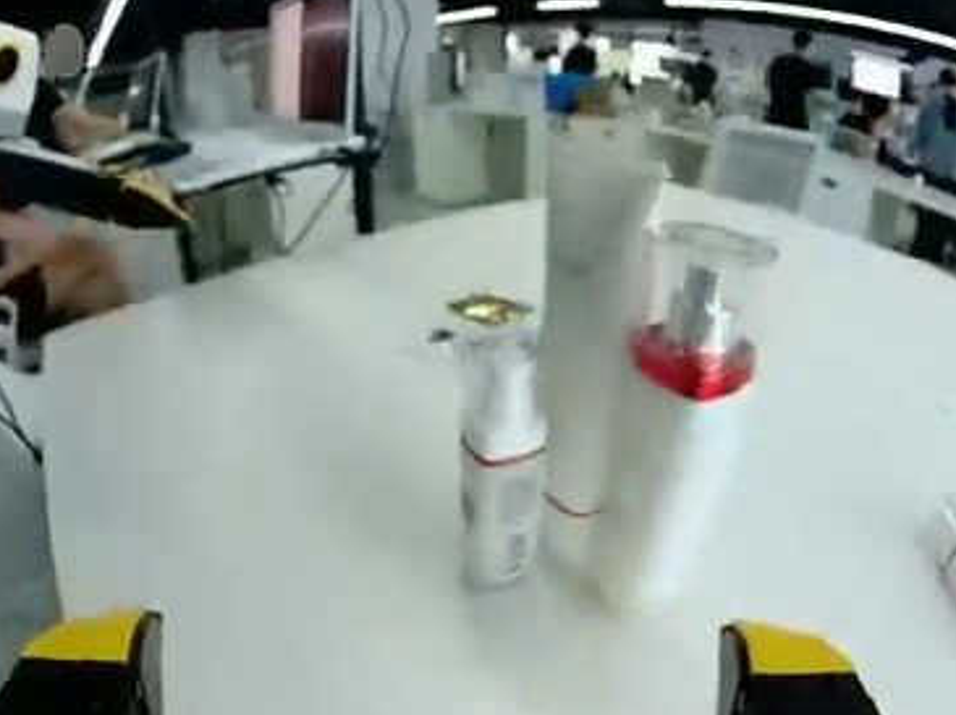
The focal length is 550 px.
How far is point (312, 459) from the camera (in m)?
0.33
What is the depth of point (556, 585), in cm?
24.0
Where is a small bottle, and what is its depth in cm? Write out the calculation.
Pixel: (504, 430)
Edges: (462, 463), (543, 463)
Apparent span = 543 - 462 = 81 px
Real span ≈ 3.0 cm
Depth = focal length × real span / apparent span = 550 × 3.0 / 81 = 20.4 cm
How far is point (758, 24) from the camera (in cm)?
393.9
